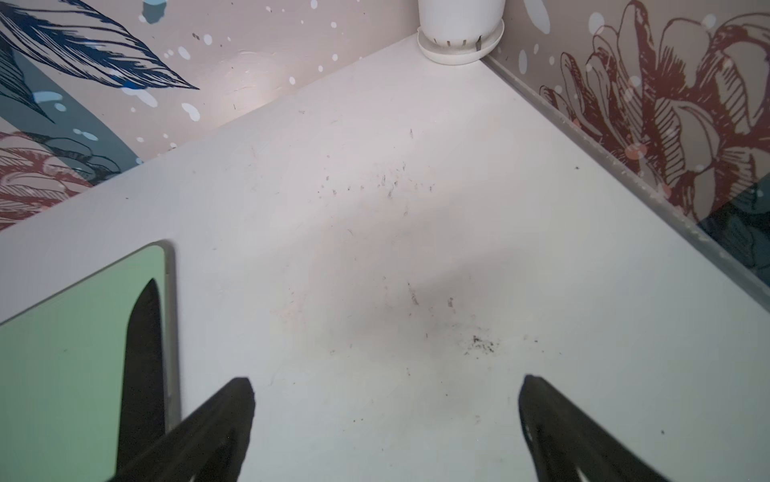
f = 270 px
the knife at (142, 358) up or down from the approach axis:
down
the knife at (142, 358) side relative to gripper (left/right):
left
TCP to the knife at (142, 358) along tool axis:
122 mm
